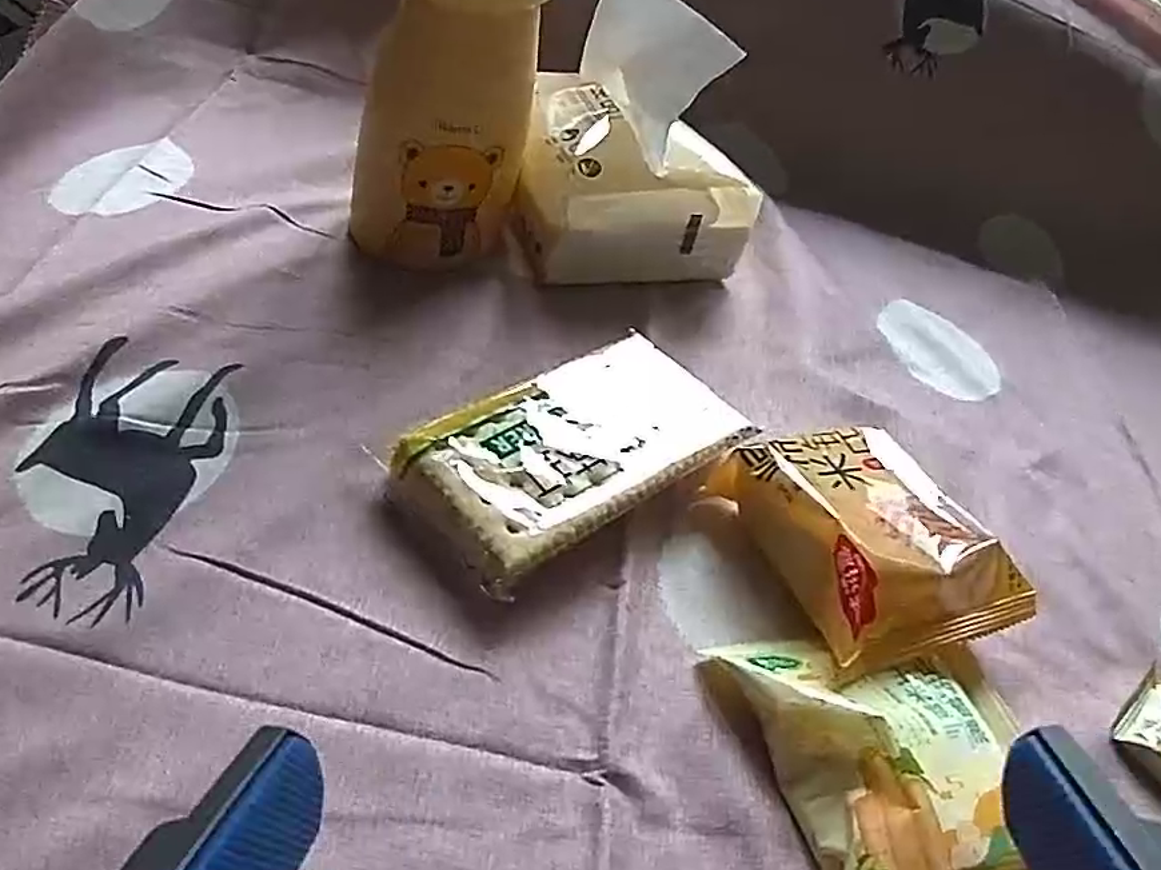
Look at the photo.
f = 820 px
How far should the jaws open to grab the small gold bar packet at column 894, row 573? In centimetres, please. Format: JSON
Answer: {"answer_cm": 7.9}
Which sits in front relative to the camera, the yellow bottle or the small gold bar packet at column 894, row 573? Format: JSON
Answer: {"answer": "small gold bar packet"}
